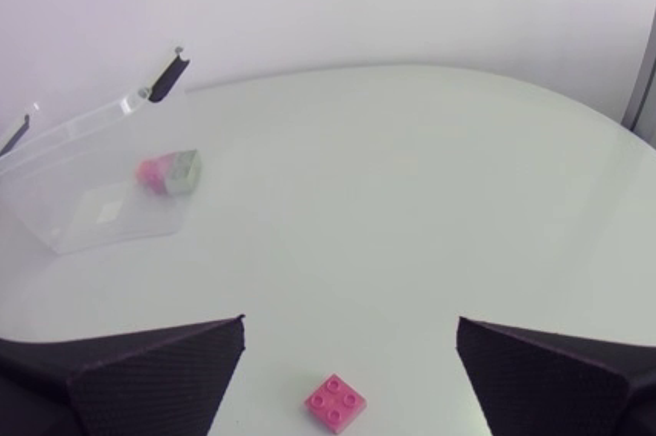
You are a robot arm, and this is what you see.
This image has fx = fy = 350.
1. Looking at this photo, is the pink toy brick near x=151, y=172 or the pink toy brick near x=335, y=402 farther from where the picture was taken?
the pink toy brick near x=151, y=172
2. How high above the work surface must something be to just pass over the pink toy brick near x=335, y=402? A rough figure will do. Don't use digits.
two centimetres
